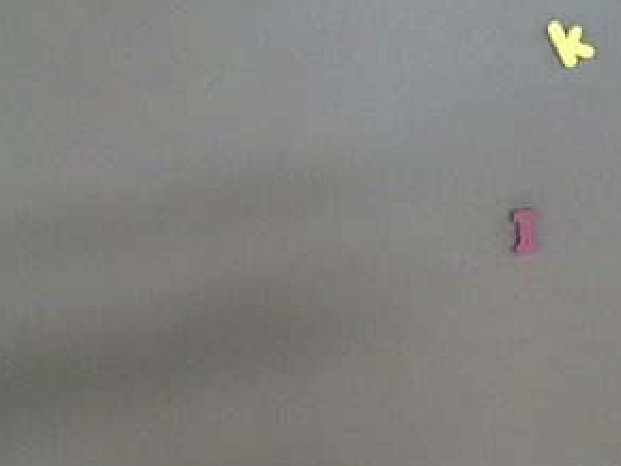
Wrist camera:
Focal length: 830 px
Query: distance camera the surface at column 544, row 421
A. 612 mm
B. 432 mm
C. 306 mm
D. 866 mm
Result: A
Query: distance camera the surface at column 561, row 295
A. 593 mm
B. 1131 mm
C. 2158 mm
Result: A
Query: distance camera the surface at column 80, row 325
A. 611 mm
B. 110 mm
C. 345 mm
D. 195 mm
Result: A
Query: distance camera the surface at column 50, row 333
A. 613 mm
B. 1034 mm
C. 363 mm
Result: A
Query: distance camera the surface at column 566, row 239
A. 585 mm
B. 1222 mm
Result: A
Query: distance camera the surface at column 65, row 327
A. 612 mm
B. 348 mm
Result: A
